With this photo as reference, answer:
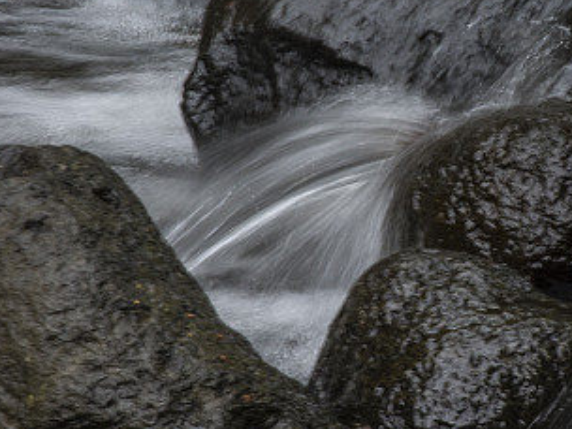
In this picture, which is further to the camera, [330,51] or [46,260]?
[330,51]

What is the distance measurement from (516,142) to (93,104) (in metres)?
3.11

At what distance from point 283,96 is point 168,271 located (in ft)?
7.32

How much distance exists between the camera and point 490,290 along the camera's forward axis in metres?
3.85

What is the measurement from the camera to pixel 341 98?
5.85m

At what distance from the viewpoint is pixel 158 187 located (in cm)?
600

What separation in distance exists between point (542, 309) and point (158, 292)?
1.05m

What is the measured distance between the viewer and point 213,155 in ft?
19.9

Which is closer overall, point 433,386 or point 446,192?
point 433,386

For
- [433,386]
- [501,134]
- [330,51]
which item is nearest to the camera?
[433,386]

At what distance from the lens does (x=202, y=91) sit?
20.4 feet

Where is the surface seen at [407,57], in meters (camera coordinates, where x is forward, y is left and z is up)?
(5.78, -0.50, 0.65)

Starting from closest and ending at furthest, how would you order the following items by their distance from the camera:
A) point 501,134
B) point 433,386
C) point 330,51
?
point 433,386 → point 501,134 → point 330,51

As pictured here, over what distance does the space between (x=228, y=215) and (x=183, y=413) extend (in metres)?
1.99

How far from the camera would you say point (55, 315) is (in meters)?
3.67

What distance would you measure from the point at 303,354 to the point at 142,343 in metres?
0.98

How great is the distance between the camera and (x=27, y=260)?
3.77m

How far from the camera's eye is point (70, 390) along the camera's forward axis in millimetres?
3576

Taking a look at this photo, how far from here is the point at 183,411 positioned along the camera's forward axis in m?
3.54

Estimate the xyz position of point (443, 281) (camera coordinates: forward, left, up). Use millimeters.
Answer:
(3887, -437, -187)

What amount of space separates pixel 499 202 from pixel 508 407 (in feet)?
2.80

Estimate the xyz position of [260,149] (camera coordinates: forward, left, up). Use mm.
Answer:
(5849, 102, 269)
